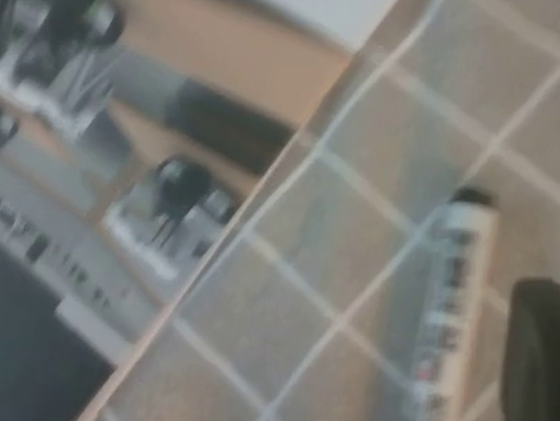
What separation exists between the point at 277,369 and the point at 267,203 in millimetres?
57

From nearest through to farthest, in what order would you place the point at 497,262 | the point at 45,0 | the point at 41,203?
the point at 497,262 → the point at 41,203 → the point at 45,0

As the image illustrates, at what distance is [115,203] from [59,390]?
68mm

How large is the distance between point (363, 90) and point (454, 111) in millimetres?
33

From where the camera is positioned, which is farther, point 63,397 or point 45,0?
point 45,0

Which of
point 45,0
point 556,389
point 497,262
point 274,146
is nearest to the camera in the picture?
point 556,389

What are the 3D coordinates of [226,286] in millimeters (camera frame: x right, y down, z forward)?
(-18, 26, 290)

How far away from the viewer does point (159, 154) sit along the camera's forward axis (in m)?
0.308

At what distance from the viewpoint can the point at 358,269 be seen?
0.913 ft

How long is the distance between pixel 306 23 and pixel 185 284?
0.338ft

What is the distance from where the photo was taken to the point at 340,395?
27.0 cm

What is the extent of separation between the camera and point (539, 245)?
264 millimetres

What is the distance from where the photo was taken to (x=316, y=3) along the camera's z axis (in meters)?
0.304

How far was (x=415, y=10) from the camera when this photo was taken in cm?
29.5

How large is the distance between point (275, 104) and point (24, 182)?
103 millimetres

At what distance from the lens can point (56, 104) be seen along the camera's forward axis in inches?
12.91

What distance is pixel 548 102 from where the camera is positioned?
27.4 cm

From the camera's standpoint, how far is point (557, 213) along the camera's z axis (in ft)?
0.868

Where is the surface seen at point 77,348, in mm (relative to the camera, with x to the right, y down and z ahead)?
(-71, 49, 298)

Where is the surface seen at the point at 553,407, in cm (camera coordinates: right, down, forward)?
(2.7, 1.9, 8.4)

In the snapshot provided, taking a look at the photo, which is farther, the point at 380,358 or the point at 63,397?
the point at 63,397

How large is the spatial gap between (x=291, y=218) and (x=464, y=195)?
0.059 meters

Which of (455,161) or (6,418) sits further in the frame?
(6,418)
